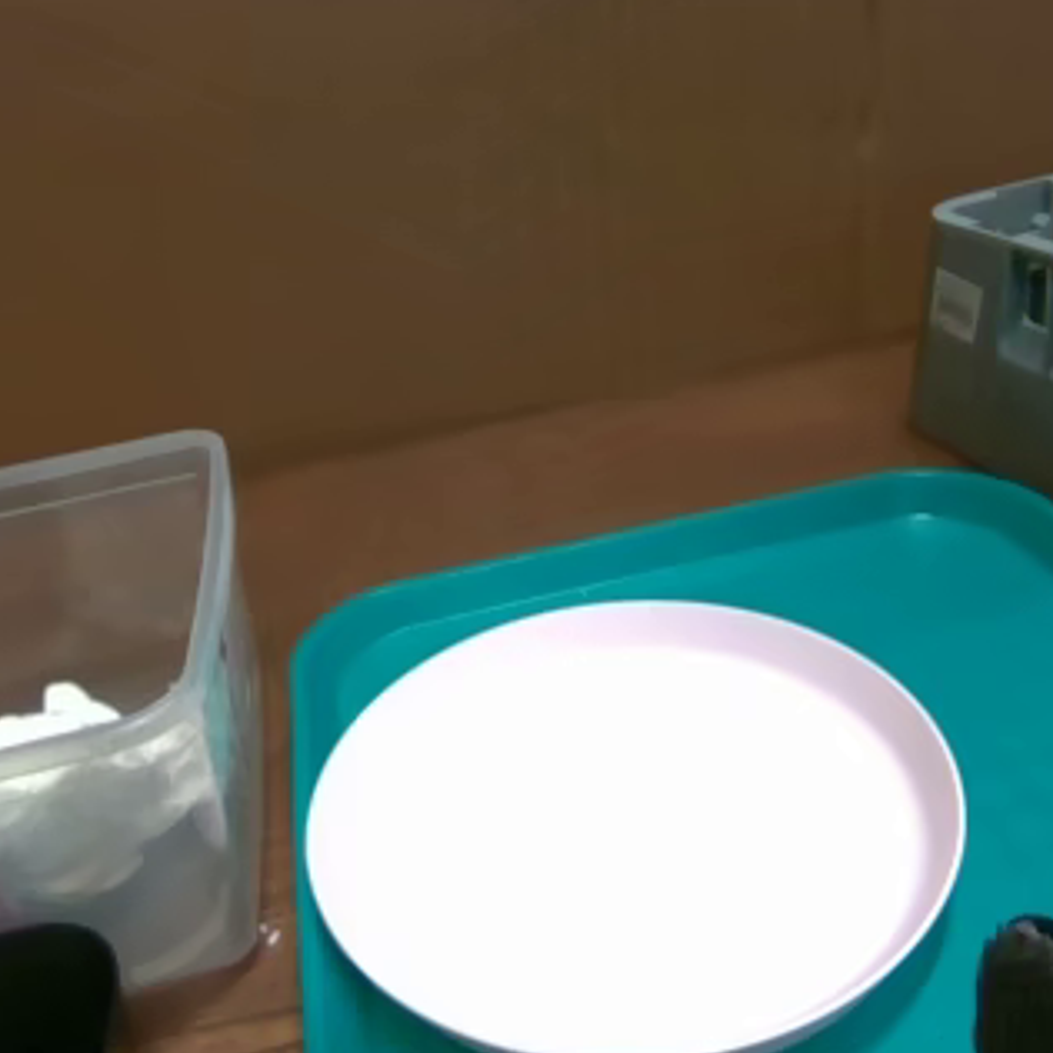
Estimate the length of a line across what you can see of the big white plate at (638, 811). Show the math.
Actual size ≈ 18.0 cm
Opposite edges: (308, 839), (961, 839)
Size in the image = 961 - 308 = 653 px
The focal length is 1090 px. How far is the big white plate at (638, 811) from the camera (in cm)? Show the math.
Distance = focal length · actual size / size in the image = 1090 · 18.0 / 653 = 30.0 cm
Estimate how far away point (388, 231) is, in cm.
56.2
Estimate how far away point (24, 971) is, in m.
0.275
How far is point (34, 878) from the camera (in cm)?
26.9
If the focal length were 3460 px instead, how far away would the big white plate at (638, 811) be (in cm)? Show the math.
Distance = focal length · actual size / size in the image = 3460 · 18.0 / 653 = 95.4 cm
